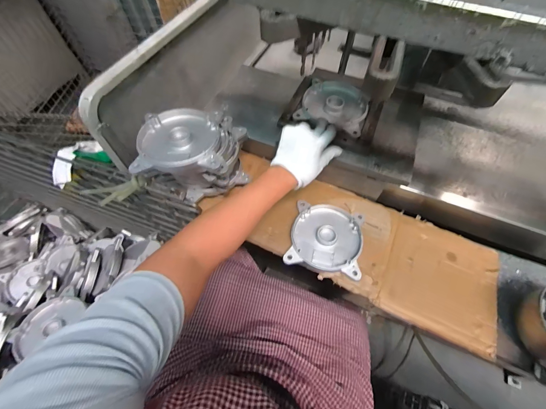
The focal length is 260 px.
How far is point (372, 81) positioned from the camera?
25.0 centimetres

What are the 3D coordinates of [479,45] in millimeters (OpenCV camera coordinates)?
(198, -153, 242)

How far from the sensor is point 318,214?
56.1cm

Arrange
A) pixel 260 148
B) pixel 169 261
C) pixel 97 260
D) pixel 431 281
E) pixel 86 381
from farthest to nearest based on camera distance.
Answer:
1. pixel 97 260
2. pixel 260 148
3. pixel 431 281
4. pixel 169 261
5. pixel 86 381

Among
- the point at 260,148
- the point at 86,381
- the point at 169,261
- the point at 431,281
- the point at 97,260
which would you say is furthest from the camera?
the point at 97,260

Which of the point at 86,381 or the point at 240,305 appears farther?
the point at 240,305

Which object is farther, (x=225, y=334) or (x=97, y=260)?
(x=97, y=260)

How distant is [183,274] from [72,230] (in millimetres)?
878

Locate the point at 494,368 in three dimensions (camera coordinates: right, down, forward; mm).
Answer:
(934, 691, 1096)

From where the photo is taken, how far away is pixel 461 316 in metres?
0.469

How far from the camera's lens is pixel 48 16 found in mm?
1490

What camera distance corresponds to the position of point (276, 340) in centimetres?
56.8

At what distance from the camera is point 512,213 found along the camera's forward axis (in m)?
0.522

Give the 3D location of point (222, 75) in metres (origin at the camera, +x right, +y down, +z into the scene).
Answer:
(-0.149, -0.383, 0.781)

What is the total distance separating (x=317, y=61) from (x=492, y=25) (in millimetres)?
859

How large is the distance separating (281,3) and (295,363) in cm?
58.7

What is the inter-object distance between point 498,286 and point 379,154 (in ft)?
1.114

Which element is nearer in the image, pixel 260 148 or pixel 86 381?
pixel 86 381

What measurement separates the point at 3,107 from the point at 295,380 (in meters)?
1.778

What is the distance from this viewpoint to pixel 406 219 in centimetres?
56.2

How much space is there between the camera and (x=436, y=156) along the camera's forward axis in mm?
575

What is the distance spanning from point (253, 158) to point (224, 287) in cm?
32.2

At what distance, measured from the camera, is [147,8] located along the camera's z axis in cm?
166.1
